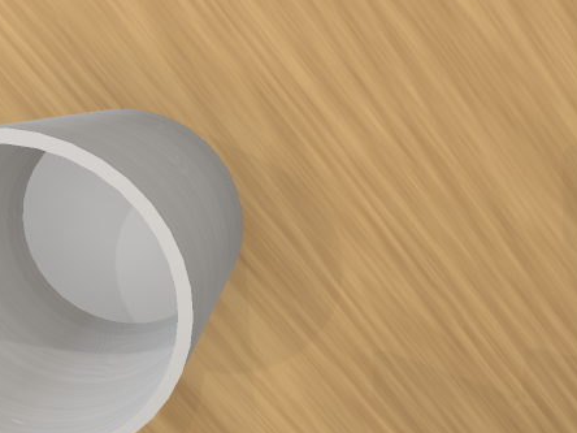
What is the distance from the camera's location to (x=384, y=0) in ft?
0.619

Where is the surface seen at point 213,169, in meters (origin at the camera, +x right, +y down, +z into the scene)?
(-0.021, -0.013, 0.185)

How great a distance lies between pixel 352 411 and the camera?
0.711ft

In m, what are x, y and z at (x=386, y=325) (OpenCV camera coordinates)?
(0.032, 0.036, 0.210)

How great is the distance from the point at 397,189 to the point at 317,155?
27mm

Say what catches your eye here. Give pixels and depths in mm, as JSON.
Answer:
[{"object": "mug", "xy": [59, 288], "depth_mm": 209}]

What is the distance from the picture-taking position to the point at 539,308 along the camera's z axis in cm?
20.5

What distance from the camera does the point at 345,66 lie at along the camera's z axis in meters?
0.193

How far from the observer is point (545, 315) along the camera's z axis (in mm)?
206

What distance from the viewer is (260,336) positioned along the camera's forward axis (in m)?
0.213

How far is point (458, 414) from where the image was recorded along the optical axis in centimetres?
21.5

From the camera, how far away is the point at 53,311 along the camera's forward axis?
200 millimetres
